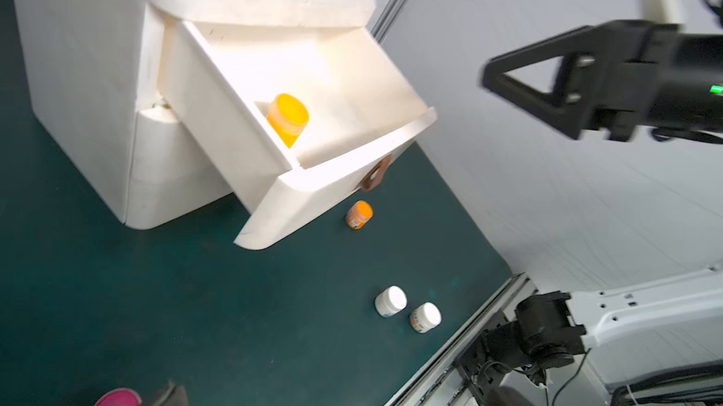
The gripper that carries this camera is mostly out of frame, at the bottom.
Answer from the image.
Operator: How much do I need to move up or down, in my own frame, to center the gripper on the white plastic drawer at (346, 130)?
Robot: 2.0 cm up
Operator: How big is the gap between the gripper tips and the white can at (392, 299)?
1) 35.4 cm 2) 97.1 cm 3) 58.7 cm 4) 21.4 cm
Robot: 1
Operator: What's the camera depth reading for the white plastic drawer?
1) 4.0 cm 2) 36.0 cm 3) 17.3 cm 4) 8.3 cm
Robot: 2
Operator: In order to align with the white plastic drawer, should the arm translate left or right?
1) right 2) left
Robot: 1
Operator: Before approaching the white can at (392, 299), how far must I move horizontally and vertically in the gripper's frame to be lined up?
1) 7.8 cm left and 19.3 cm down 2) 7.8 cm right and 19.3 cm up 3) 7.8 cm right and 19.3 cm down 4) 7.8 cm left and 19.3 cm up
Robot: 3
